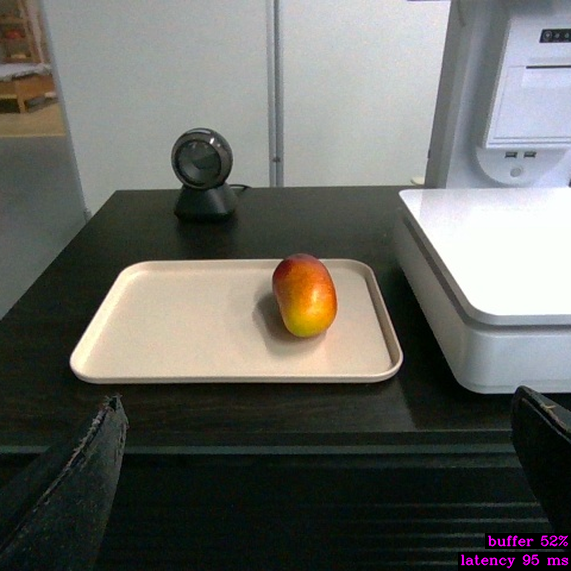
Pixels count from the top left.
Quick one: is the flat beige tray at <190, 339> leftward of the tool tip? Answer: yep
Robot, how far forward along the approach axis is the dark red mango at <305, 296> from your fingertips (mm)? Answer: approximately 312mm
